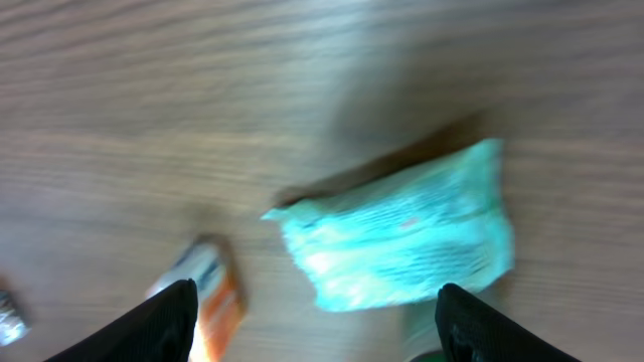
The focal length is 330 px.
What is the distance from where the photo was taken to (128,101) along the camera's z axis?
0.662ft

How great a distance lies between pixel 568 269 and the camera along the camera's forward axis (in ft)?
0.609

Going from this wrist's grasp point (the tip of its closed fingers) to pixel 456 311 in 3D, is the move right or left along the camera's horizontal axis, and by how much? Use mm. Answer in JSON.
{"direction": "right", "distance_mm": 35}

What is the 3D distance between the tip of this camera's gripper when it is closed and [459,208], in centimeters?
9.2

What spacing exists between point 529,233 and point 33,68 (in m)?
0.318

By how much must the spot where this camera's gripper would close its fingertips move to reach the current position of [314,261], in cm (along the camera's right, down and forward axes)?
(-0.3, 1.6, 10.5)

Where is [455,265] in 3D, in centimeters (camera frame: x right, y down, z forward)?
(6.9, 4.4, 16.4)

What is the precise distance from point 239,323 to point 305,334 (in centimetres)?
5.4

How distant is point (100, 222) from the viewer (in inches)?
10.26

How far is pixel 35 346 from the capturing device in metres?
0.394

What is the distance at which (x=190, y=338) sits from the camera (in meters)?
0.091

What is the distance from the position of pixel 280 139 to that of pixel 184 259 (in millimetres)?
113

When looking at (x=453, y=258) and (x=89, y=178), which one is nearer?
(x=453, y=258)

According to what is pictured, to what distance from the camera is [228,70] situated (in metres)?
0.178

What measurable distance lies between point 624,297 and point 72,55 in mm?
354

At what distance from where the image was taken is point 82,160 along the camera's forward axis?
234 millimetres

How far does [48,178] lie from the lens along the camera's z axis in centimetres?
25.1

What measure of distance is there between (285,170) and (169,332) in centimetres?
12.8

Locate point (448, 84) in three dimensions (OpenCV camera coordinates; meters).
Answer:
(0.062, -0.045, 0.156)

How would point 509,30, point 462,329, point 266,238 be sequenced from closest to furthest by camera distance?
point 462,329, point 509,30, point 266,238

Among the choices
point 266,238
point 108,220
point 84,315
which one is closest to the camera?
point 266,238

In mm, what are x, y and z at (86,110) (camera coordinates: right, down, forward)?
(-153, -46, 212)

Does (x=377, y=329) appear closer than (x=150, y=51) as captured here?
No

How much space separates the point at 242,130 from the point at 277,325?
0.549 ft

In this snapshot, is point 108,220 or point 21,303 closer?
point 108,220

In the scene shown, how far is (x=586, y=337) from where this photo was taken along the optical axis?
0.203 metres

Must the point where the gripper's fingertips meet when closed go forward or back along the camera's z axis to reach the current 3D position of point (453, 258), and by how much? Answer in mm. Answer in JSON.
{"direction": "forward", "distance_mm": 69}
